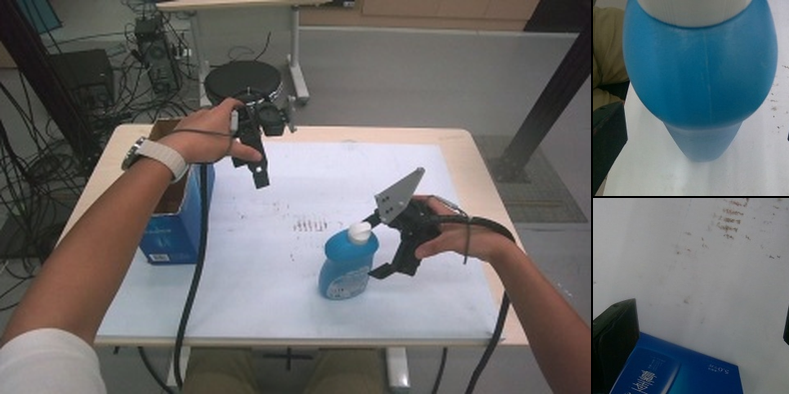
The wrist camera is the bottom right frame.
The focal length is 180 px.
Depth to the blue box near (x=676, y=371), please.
0.232 m
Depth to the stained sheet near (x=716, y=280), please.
0.270 m
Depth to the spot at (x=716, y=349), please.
0.293 m
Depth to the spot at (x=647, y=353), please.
0.249 m
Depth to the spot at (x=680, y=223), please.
0.261 m
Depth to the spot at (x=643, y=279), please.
0.285 m
